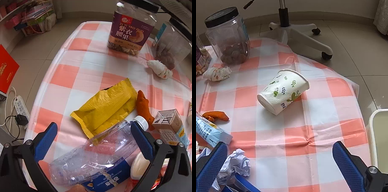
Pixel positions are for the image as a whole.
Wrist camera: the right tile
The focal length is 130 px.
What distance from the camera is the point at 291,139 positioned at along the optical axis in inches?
8.96

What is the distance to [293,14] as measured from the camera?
40.98 inches

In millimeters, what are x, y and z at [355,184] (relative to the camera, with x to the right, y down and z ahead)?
(44, 56, 64)

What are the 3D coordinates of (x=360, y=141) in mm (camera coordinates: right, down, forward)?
(136, 85, 219)

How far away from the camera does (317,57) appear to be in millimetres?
741

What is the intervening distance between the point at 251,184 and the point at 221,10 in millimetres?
430

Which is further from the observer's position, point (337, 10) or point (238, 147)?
point (337, 10)

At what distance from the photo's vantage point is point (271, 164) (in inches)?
7.95

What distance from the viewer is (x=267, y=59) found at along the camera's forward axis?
13.78 inches

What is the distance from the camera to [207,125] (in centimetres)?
18.5

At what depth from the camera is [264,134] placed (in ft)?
0.771

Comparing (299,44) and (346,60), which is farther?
(299,44)

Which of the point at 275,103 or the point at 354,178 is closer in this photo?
the point at 354,178

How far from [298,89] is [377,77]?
67.9 cm

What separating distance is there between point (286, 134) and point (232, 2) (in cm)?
118.0

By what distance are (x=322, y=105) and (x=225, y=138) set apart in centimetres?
19.9

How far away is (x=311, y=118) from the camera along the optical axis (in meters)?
0.249

